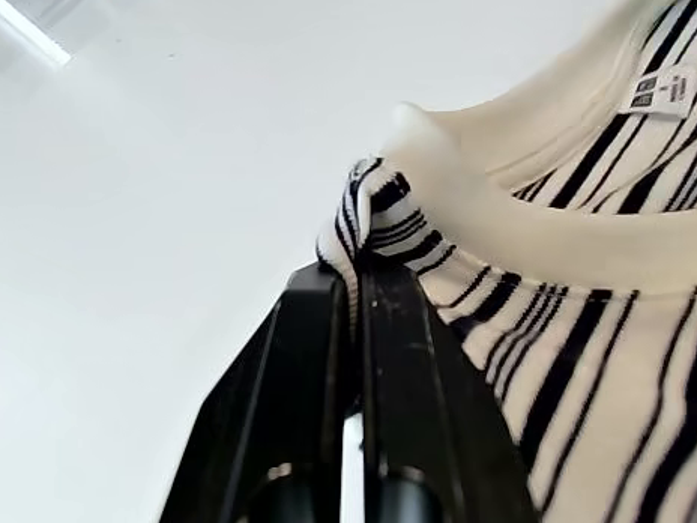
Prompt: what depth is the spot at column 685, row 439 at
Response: 0.115 meters from the camera.

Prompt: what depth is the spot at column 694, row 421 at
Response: 0.115 meters from the camera.

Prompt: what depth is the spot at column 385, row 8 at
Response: 0.244 meters from the camera.

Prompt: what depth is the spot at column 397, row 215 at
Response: 0.097 meters from the camera.

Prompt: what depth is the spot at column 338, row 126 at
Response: 0.220 meters from the camera.

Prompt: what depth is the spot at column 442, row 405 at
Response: 0.059 meters from the camera.

